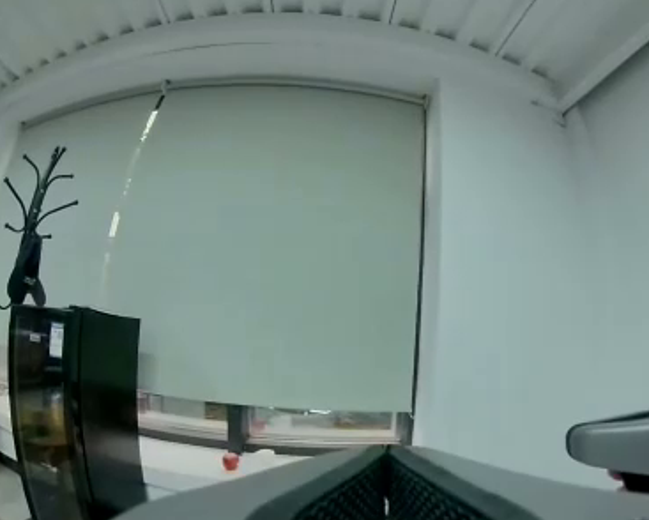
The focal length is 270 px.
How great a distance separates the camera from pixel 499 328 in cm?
105.1

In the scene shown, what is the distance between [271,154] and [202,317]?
3.115 feet

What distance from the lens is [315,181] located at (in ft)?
4.911

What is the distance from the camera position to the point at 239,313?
131.4 cm

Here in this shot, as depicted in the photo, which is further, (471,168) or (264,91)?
(264,91)

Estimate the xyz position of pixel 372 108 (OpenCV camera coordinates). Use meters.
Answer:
(0.265, -0.975, 1.641)

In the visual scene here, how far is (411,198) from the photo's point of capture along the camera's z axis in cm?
146.3

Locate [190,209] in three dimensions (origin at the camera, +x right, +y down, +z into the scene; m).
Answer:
(-0.736, -0.289, 1.476)

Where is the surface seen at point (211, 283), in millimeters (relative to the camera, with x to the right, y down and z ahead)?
(-576, 107, 1361)

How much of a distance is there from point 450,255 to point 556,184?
3.180 feet

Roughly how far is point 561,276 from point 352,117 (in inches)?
61.16

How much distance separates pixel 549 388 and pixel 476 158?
1.325 meters

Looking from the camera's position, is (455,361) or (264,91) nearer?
(455,361)

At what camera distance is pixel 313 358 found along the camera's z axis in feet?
4.073

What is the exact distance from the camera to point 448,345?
1.037 metres

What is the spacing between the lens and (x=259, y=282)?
1353 millimetres

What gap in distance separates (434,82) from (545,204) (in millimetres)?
1042

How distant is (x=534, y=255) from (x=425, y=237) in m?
0.613

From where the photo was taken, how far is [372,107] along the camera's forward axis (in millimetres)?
1645

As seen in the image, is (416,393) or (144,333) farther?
(144,333)

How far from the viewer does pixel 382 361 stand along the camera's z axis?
1224mm
